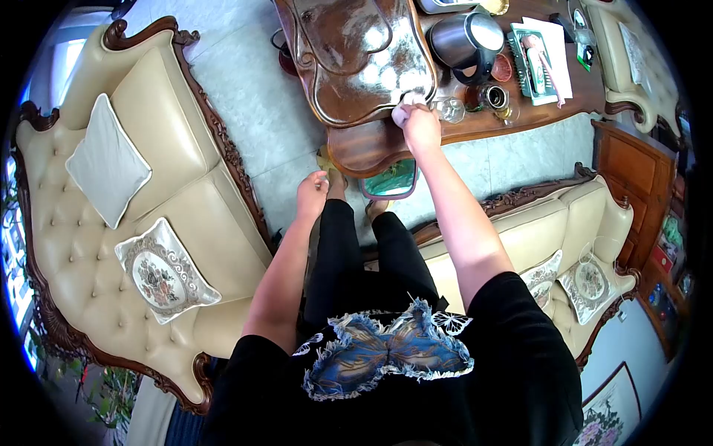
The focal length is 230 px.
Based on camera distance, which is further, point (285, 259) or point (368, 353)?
point (285, 259)

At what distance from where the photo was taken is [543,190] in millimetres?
1014

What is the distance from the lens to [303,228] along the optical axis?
0.440 m

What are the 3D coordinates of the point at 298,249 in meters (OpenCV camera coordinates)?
(-0.101, 0.053, 0.417)

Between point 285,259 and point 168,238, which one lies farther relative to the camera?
point 168,238

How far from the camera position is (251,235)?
31.74 inches

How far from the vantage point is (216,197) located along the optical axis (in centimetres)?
69.4

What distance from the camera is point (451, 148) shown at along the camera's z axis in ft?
3.658

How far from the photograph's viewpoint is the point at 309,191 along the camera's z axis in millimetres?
490

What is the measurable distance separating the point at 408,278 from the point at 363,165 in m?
0.348

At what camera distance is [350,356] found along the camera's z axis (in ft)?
0.708

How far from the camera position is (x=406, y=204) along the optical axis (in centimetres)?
128.4

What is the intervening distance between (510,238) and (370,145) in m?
0.790

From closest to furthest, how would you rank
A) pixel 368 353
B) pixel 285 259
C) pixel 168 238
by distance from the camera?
pixel 368 353 < pixel 285 259 < pixel 168 238

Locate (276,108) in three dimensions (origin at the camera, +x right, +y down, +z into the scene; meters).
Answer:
(-0.360, -0.535, 0.945)

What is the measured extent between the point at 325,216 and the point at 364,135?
37.9 centimetres

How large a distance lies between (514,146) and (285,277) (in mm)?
1425

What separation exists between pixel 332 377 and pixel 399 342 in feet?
0.275

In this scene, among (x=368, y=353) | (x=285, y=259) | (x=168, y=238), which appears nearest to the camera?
(x=368, y=353)

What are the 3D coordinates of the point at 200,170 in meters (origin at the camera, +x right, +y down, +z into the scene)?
(-0.529, -0.177, 0.653)

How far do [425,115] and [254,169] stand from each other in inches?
38.25

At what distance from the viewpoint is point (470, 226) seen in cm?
32.4
